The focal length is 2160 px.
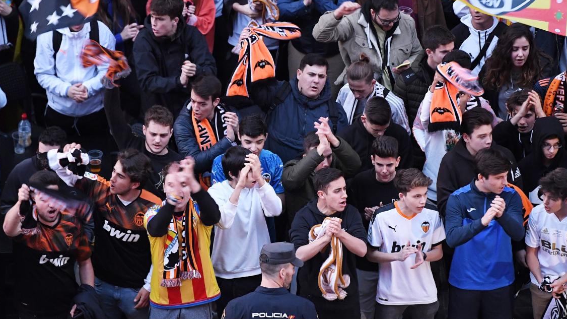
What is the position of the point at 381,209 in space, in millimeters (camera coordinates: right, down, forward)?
(788, 403, 17274)

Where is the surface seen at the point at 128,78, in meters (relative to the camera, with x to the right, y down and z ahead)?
(-1.52, -0.79, 21.14)

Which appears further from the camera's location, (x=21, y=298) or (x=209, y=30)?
(x=209, y=30)

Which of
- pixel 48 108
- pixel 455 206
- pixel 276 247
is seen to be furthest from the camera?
pixel 48 108

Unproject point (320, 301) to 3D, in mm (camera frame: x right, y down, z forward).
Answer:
(287, 1098, 16761)

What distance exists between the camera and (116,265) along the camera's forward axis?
56.0 ft

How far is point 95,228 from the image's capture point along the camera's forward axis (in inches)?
673

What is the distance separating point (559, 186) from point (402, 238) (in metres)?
1.32

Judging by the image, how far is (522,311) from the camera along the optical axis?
20213 millimetres

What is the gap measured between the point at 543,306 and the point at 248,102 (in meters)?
3.34

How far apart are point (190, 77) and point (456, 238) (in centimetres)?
368

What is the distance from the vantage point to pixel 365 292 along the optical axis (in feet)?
57.5

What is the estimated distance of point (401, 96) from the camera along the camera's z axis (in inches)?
796

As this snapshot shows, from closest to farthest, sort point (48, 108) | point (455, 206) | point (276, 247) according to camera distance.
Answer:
point (276, 247) → point (455, 206) → point (48, 108)

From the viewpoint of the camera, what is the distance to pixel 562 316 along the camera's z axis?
57.3 feet

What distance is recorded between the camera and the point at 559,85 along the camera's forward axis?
19.5m

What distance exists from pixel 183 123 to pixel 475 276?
10.1 ft

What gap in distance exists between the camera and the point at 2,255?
19536 mm

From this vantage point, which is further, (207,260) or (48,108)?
(48,108)

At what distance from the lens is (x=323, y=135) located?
1748cm

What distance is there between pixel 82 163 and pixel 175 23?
10.2 feet

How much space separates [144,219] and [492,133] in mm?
3947
